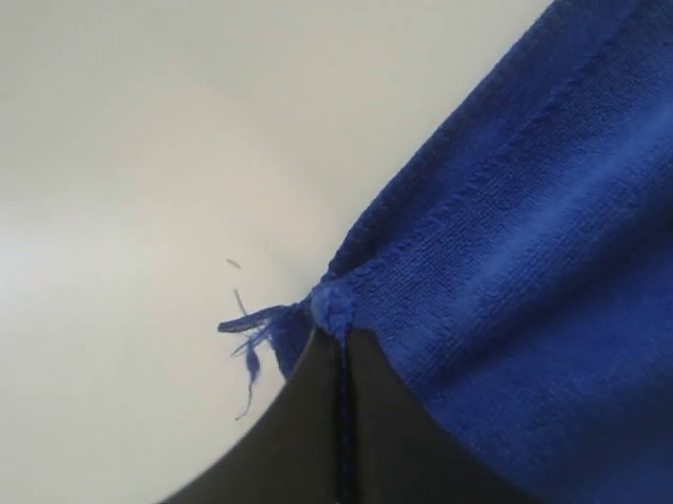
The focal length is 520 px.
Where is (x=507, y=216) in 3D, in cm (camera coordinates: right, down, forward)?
(5.5, -0.4, 16.5)

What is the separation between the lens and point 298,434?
7.5cm

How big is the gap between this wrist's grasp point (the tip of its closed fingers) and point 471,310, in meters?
0.057

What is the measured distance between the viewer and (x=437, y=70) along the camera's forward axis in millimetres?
177

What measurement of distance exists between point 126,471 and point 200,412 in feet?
0.142

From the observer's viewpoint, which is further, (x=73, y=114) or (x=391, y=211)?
(x=73, y=114)

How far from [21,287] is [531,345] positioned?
0.211m

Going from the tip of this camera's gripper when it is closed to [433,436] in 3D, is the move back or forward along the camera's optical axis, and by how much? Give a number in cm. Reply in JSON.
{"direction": "back", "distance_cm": 4.5}

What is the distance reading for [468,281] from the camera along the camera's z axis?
16.2 centimetres

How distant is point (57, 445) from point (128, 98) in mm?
150

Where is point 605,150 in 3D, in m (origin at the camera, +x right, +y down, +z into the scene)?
(0.083, -0.024, 0.160)

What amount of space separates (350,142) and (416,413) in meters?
0.121

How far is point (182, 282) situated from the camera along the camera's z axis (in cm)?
20.5

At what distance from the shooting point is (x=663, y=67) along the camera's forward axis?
158 millimetres

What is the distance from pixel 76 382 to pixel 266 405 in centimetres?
8.9

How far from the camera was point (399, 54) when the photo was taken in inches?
7.15

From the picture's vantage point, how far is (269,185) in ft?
0.640

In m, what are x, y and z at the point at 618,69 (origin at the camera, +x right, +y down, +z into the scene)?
(0.088, -0.049, 0.162)

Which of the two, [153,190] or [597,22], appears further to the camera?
[153,190]

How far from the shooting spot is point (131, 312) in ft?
0.696

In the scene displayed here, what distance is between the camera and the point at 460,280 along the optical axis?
0.164 m

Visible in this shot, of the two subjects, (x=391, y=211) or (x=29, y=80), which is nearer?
(x=391, y=211)

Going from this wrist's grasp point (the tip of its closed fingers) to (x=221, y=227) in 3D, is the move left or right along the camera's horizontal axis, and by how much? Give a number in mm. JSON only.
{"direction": "left", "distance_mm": 46}

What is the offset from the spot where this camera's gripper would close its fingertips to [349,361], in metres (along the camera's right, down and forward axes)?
(0.001, -0.007, -0.022)

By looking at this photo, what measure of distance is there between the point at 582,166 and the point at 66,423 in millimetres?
223
